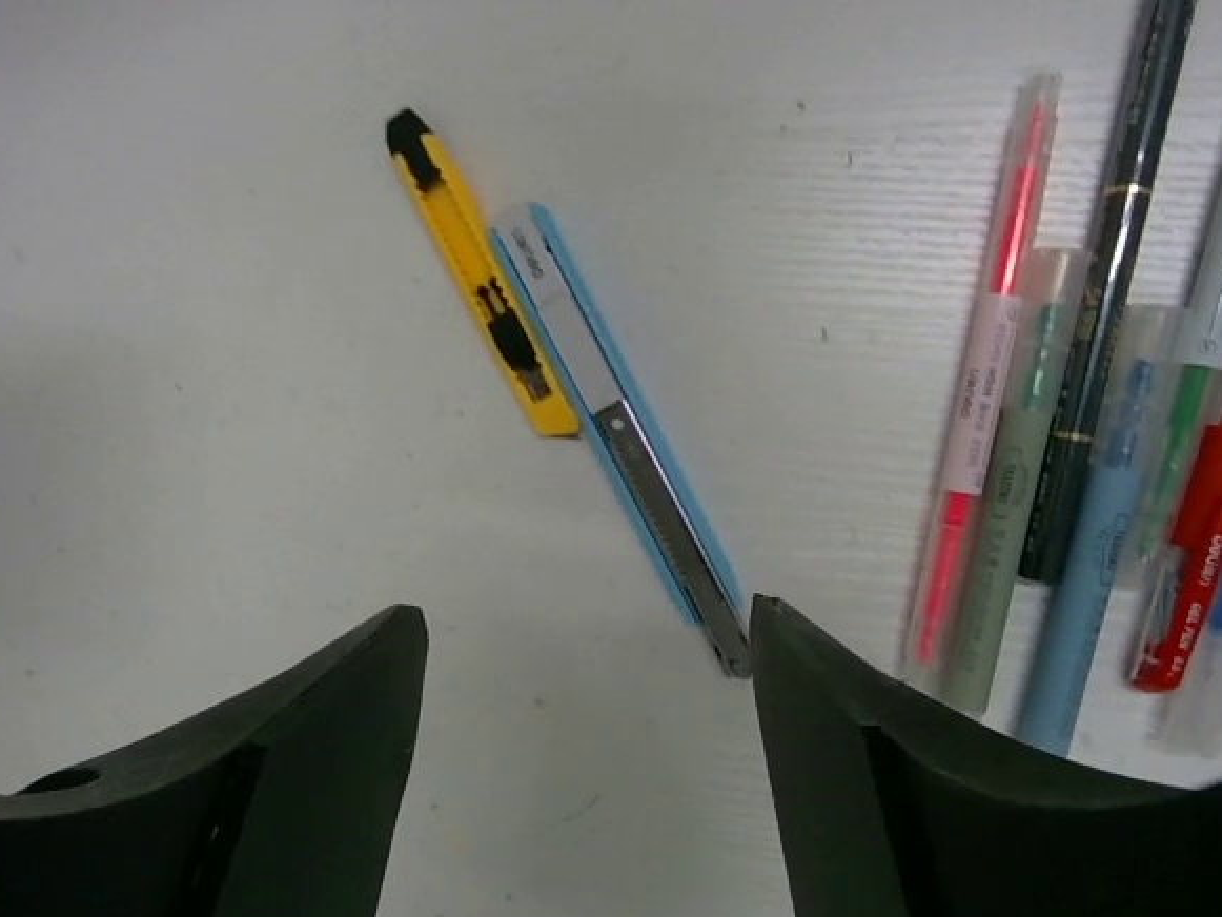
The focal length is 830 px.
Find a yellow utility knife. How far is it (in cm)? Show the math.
Pixel: (432, 177)
Opposite edges: (400, 111), (562, 435)
Apparent span = sqrt((562 - 400)^2 + (435 - 111)^2) = 362 px
Real span ≈ 10.2 cm
Depth = focal length * real span / apparent span = 830 * 10.2 / 362 = 23.4 cm
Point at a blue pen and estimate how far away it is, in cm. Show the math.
Pixel: (1132, 421)
Opposite edges: (1077, 521), (1127, 534)
Apparent span = sqrt((1127 - 1077)^2 + (534 - 521)^2) = 52 px
Real span ≈ 1.1 cm
Depth = focal length * real span / apparent span = 830 * 1.1 / 52 = 17.6 cm
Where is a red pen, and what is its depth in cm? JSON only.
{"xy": [1204, 526], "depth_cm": 19.0}
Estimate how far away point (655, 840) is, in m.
0.239
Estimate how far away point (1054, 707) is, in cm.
20.2
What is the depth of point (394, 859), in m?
0.262
